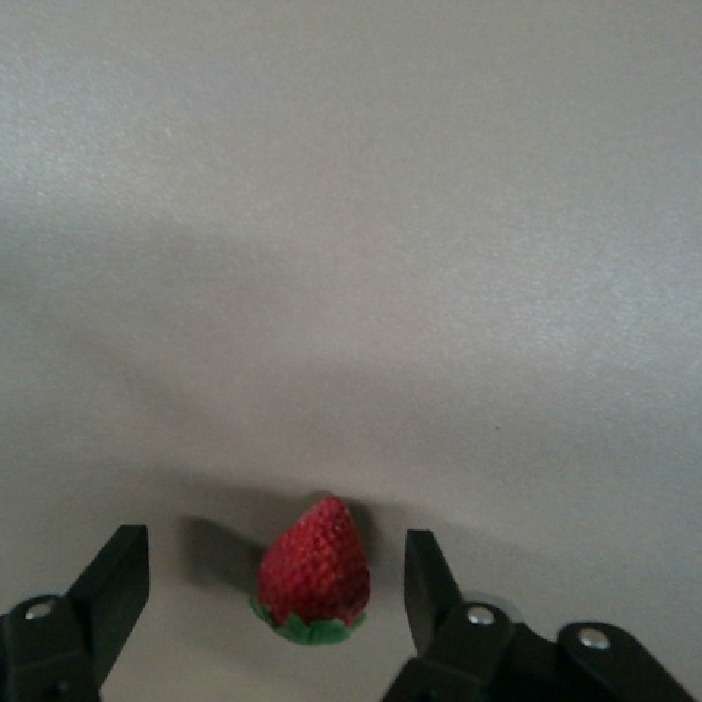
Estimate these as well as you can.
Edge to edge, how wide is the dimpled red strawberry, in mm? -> 31
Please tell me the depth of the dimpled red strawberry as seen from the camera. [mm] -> 139
